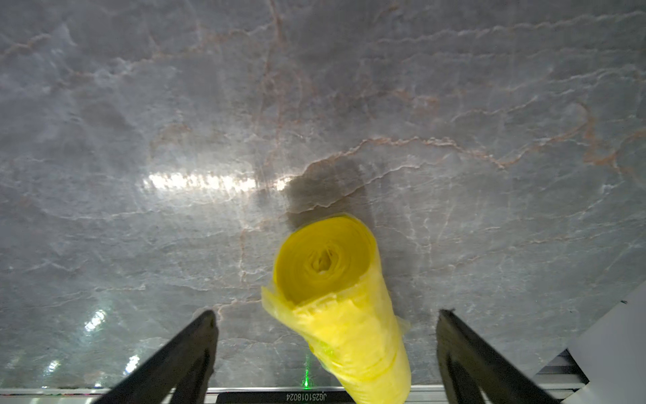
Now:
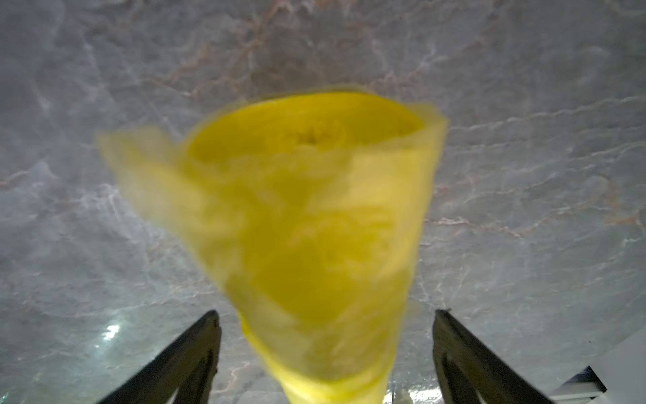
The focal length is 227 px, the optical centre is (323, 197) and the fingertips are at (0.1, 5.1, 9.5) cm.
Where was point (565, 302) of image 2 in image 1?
[548, 257]
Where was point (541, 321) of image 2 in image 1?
[524, 279]
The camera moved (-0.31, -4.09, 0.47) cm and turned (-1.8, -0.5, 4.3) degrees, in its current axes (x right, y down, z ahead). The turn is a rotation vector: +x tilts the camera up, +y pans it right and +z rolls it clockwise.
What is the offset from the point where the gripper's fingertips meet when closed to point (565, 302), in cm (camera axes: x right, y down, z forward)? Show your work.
Same point in image 1: (548, 257)
Lens distortion: small
With the camera's turn undone = (548, 257) rotated by (1.8, 0.5, -4.3) degrees = (554, 233)
Disparity in y = 233 - 302 = -69 px
Pixels from centre = 233 - 197 = 36 px
Depth = (focal length · move down - pixels from centre · move ahead) / disparity = (227 · (-4.09) - 36 · 0.47) / (-69) = (-928.43 - 16.92) / (-69) = -945.35 / (-69) = 13.7 cm
Right of the camera ≈ 14.7 cm
Down from the camera ≈ 6.0 cm
Offset = (right, down, depth) - fingertips = (14.7, 6.0, 13.7) - (0.1, 5.1, 9.5) = (14.6, 0.9, 4.2) cm
Is that point where the fingertips would close? no
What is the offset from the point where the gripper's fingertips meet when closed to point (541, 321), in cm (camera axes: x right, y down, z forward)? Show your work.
Same point in image 1: (524, 279)
Lens distortion: small
With the camera's turn undone = (524, 279) rotated by (1.8, 0.5, -4.3) degrees = (531, 256)
Disparity in y = 256 - 321 = -65 px
Pixels from centre = 256 - 197 = 59 px
Depth = (focal length · move down - pixels from centre · move ahead) / disparity = (227 · (-4.09) - 59 · 0.47) / (-65) = (-928.43 - 27.73) / (-65) = -956.16 / (-65) = 14.7 cm
Right of the camera ≈ 14.2 cm
Down from the camera ≈ 7.6 cm
Offset = (right, down, depth) - fingertips = (14.2, 7.6, 14.7) - (0.1, 5.1, 9.5) = (14.1, 2.5, 5.2) cm
Is that point where the fingertips would close? no
